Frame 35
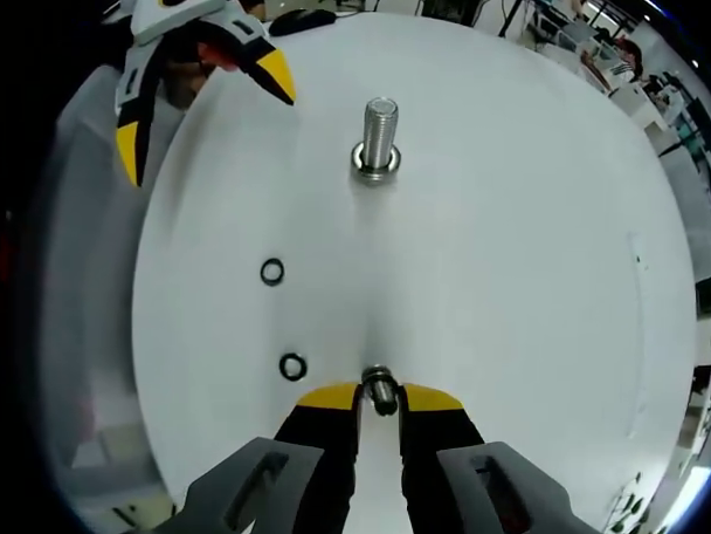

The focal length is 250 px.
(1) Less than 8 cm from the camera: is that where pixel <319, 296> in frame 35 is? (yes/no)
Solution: no
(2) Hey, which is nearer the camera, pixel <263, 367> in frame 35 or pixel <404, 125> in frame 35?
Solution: pixel <263, 367> in frame 35
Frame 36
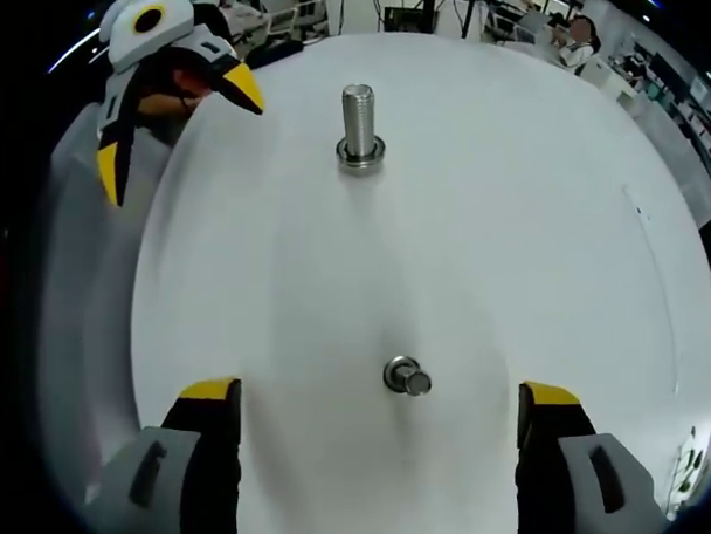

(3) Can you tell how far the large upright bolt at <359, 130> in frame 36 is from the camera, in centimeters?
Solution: 14.2
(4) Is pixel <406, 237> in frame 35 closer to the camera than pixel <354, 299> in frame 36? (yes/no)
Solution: no
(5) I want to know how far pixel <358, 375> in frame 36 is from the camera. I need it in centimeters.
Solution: 12.7
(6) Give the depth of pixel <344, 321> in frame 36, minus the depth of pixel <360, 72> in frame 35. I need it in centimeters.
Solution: -8.0
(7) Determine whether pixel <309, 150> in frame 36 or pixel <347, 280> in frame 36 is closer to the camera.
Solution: pixel <347, 280> in frame 36
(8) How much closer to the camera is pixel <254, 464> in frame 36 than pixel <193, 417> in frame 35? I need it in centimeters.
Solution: 3.2
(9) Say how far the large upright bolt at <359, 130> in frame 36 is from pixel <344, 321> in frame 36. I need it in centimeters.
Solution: 11.9
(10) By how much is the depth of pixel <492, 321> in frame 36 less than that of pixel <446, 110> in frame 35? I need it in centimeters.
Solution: 7.2
